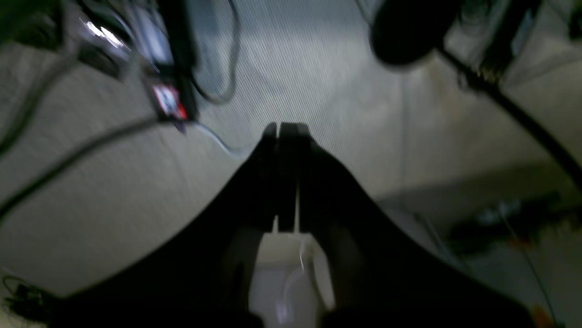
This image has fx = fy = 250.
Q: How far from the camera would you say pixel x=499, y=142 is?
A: About 42.1 centimeters.
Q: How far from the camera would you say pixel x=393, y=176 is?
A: About 44.2 centimeters.
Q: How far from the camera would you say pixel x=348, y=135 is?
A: About 37.0 centimeters.
